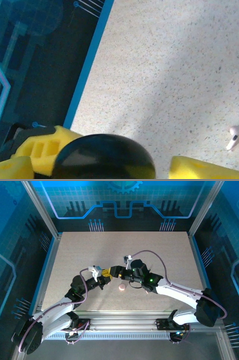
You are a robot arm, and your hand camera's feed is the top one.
To aim the TCP right at the black disc at pixel <104, 164>, is that up or down in the image?
=> up
